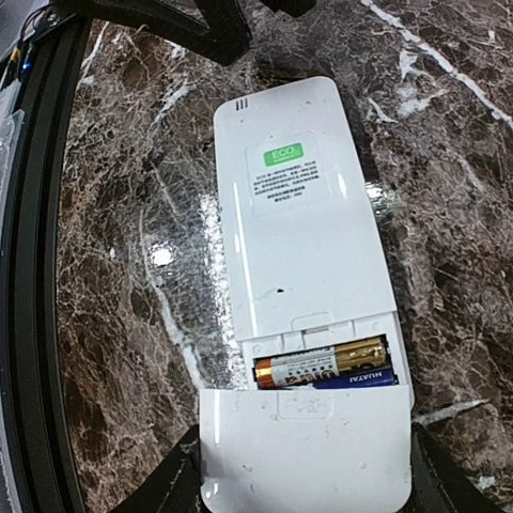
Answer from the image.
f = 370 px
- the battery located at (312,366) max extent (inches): 1.7
